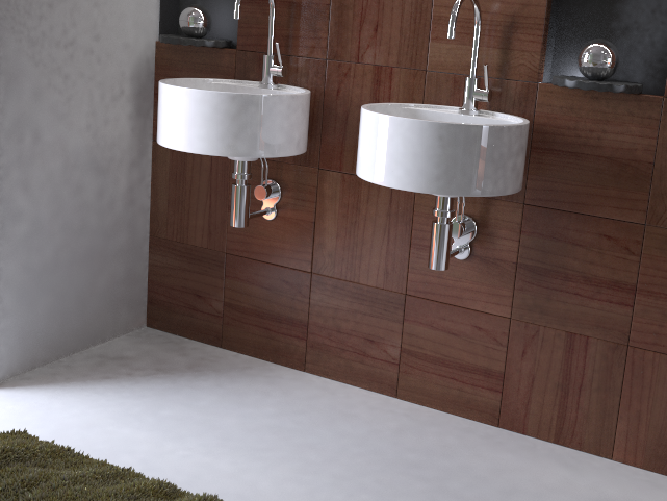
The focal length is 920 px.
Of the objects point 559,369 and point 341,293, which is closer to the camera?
point 559,369

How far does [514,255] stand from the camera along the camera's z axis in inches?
96.4

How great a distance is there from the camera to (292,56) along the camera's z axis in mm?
2680

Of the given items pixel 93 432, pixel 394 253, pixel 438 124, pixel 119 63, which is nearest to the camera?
pixel 438 124

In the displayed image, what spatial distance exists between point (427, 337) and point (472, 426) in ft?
0.90

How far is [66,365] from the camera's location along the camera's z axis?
2804mm

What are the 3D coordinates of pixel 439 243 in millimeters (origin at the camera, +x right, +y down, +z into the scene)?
(272, -19, 2351)

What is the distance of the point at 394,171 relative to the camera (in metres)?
2.12

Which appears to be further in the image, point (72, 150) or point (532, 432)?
point (72, 150)

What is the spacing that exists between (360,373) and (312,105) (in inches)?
31.6

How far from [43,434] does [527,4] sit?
1630mm

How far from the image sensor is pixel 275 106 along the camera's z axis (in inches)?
94.3

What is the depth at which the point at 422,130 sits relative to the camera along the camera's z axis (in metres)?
2.07

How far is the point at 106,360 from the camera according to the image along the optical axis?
9.37 feet

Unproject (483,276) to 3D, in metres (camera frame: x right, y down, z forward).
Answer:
(0.41, 0.07, 2.50)

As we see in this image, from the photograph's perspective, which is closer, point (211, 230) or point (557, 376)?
point (557, 376)

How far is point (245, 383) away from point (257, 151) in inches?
29.1

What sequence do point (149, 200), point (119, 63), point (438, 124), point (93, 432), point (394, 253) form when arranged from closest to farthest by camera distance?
point (438, 124)
point (93, 432)
point (394, 253)
point (119, 63)
point (149, 200)

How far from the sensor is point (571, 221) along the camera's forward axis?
92.6 inches

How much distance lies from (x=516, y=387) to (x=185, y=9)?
148cm

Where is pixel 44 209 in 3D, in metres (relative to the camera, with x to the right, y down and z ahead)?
(-0.82, -0.12, 2.66)

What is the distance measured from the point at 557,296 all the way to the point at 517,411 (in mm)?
352

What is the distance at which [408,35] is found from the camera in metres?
2.48
